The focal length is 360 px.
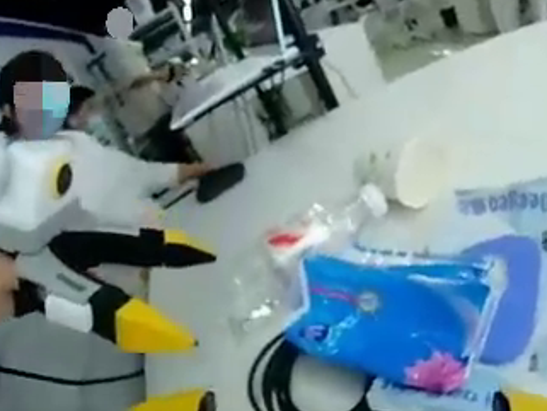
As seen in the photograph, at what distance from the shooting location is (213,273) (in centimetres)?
42.7

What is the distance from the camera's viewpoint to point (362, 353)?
207mm

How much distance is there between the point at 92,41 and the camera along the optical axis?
152.48 inches

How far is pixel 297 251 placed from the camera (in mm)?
300

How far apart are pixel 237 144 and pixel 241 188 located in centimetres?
146.1

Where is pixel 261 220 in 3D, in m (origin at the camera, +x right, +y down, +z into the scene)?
(-0.016, 0.020, 0.473)

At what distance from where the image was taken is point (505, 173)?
0.312m

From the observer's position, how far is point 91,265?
10.63 inches

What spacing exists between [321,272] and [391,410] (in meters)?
0.104

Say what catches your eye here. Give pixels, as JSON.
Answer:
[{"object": "cable", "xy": [300, 403]}]

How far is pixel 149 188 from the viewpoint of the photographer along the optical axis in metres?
1.059

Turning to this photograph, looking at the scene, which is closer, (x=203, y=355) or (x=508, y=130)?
(x=203, y=355)

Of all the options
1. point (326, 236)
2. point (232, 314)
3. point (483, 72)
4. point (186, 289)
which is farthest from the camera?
point (483, 72)

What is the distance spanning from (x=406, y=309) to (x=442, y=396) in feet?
0.211

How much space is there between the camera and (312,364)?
25.2 cm

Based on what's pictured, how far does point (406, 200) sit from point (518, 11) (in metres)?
3.631

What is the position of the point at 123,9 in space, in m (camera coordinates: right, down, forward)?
(-1.988, -2.440, 3.780)
